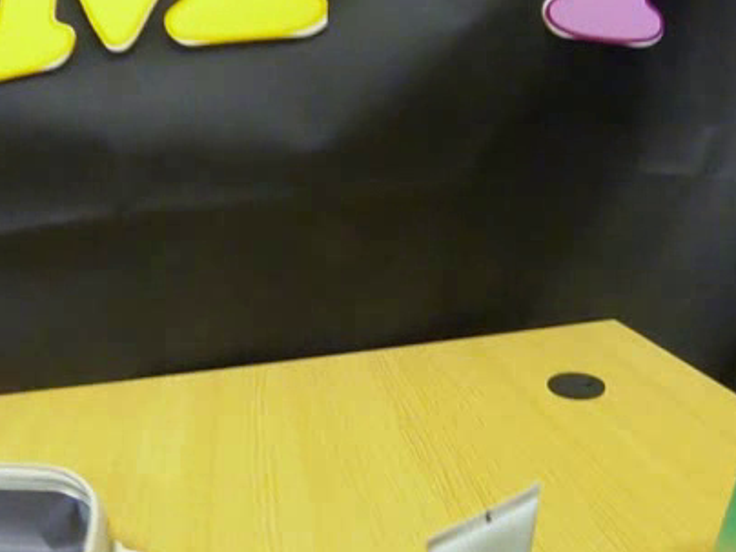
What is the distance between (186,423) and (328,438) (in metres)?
0.13

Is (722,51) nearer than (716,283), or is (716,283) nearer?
(722,51)

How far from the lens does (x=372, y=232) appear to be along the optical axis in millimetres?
543

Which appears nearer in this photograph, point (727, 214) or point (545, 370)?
point (545, 370)

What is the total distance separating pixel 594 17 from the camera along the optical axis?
513 millimetres

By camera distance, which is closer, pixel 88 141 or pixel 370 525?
pixel 370 525

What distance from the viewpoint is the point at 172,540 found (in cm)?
31.5

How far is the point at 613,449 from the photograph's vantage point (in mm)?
378

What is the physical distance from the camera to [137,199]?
0.49 m

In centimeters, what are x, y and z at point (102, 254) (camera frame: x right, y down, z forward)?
(-24.7, -2.9, 49.7)

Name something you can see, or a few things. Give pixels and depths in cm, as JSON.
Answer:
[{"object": "wooden table", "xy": [343, 450], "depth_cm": 40.7}]

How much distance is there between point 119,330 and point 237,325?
0.12 meters

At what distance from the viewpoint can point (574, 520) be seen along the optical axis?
1.009ft

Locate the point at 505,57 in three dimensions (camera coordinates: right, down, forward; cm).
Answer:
(12.2, -24.6, 51.7)

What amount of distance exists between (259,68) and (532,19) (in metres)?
0.27

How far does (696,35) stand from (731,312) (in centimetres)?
41.0

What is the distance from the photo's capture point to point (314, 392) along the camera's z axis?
19.56 inches

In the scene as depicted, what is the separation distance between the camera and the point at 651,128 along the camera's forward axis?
1.842 feet
